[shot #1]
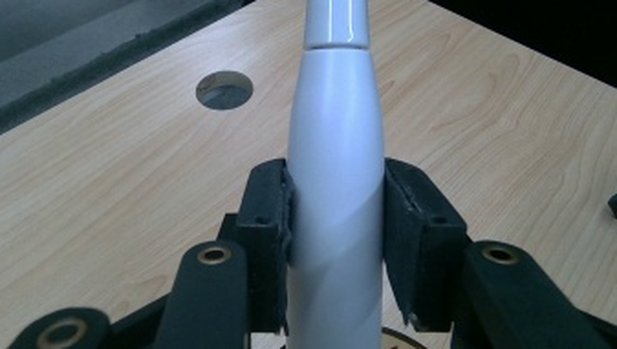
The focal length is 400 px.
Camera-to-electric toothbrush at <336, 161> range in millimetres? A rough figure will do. 91
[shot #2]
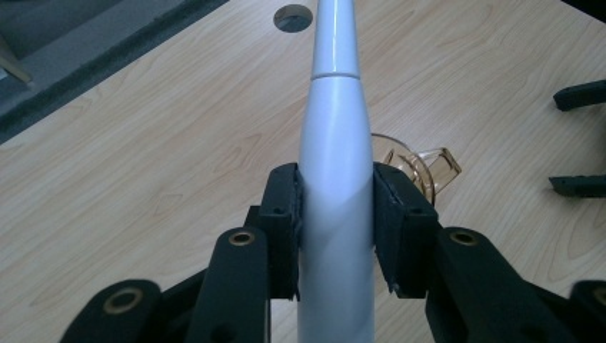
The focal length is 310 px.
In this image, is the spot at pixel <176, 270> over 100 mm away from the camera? Yes.
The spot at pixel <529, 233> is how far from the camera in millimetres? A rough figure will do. 269
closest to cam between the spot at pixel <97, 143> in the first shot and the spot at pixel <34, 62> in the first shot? spot at pixel <97, 143> in the first shot
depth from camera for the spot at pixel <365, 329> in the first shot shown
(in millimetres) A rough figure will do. 95
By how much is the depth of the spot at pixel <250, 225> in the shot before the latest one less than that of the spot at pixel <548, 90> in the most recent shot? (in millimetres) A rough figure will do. 250
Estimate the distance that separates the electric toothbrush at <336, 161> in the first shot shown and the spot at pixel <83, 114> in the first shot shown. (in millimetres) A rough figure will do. 298
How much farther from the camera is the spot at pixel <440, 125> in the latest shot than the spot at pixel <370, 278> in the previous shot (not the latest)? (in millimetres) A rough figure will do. 221
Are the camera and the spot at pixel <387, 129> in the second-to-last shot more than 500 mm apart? No.
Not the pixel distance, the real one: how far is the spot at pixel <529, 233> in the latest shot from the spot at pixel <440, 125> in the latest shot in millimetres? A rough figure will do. 126
